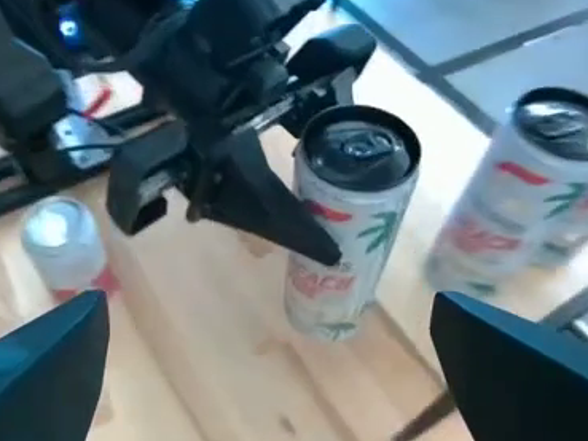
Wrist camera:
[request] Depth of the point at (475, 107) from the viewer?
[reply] ~209.4 cm
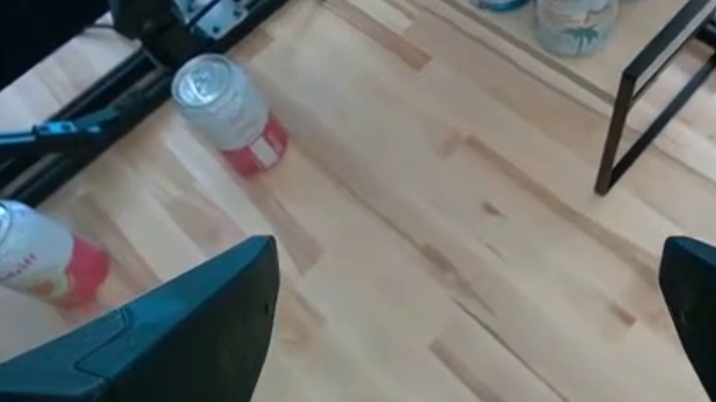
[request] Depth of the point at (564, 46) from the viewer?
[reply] ~38.0 cm
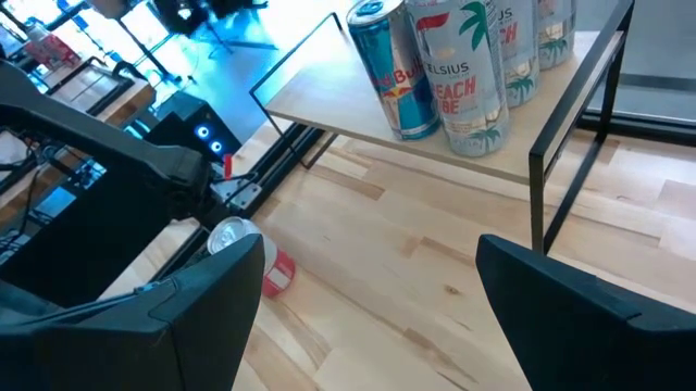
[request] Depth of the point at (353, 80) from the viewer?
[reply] ~49.0 cm
